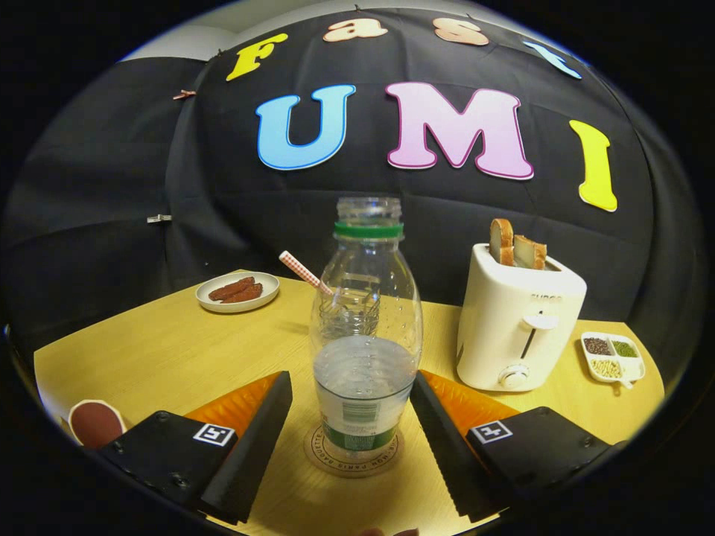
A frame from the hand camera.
Query: is the camera less than 20 cm away from the wooden table @ (167, 350)
a) No
b) Yes
Result: a) No
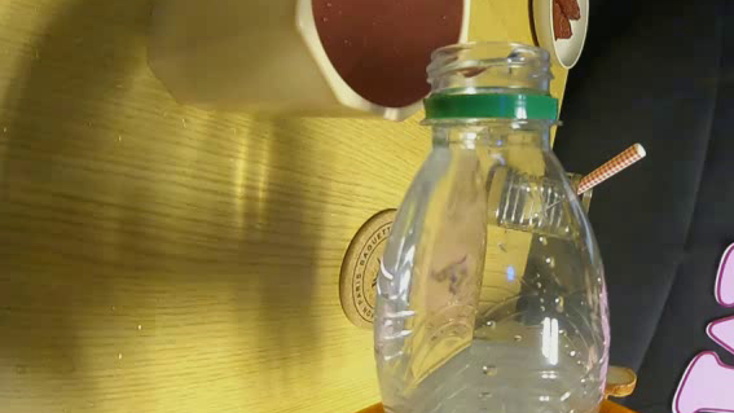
Query: is the camera less than 20 cm away from the striped straw @ (612, 167)
a) No
b) Yes
Result: a) No
